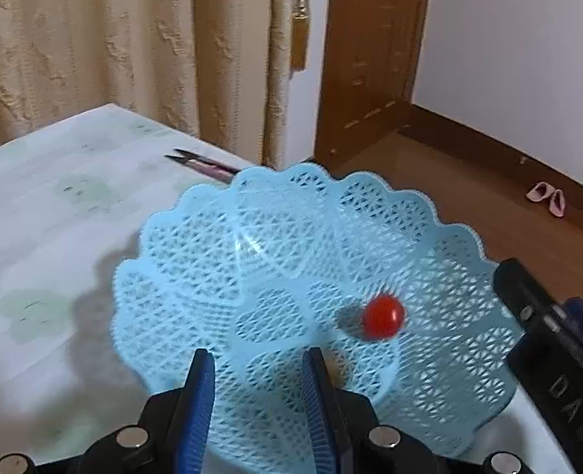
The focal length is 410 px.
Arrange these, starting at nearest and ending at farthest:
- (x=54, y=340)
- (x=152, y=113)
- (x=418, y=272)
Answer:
(x=54, y=340) < (x=418, y=272) < (x=152, y=113)

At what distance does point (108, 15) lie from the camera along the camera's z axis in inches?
23.41

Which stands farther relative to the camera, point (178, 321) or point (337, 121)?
point (337, 121)

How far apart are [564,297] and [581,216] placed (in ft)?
2.790

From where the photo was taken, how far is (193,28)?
0.787 metres

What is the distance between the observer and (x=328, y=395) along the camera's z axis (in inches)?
3.68

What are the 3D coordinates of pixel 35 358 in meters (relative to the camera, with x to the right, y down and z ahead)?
(-0.157, 0.074, 0.204)

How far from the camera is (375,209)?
0.282 m

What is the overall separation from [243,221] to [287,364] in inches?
4.03

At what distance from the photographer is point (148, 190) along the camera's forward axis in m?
0.350

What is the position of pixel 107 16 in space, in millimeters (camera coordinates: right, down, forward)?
(-322, -406, 596)

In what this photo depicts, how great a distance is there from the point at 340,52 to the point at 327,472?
63.65 inches

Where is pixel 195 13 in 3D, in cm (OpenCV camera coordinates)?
(-20.0, -49.4, 77.1)

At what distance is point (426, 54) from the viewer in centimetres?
214.1

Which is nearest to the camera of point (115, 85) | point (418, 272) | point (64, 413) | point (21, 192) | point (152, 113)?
point (64, 413)

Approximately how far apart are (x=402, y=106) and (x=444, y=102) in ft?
0.875

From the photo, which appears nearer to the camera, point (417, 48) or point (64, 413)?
point (64, 413)

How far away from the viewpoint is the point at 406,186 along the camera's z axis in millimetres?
1977

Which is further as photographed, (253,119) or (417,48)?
(417,48)

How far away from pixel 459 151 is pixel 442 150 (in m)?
0.113

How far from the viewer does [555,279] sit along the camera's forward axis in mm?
1493

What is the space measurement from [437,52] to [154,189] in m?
2.259

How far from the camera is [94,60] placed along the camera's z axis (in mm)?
656
